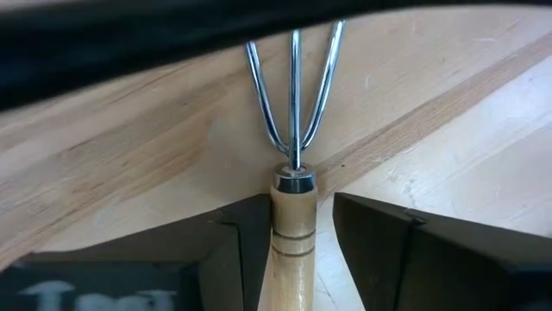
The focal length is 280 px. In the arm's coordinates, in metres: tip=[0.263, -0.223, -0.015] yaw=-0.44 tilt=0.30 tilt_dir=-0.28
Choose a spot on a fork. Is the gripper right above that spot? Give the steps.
Fork: at (293, 233)
Going straight down, the gripper lands at: (303, 206)
Offset right in the picture ≈ -0.005 m
Offset up in the picture ≈ -0.008 m
Picture right, in the arm's axes = (cos(yaw), sin(yaw)) = (cos(-0.44), sin(-0.44)) = (0.905, -0.426)
Picture up, in the arm's axes = (-sin(yaw), cos(yaw)) = (0.426, 0.905)
Move = offset right * picture right + offset up * picture up = -0.005 * (0.905, -0.426) + (-0.008) * (0.426, 0.905) = (-0.008, -0.005) m
Goal = tip + move = (0.263, -0.223) + (-0.008, -0.005) = (0.255, -0.228) m
Distance to move = sqrt((-0.008)^2 + (-0.005)^2) = 0.009 m
Lined up (within 0.02 m)? 0.009 < 0.02, so yes
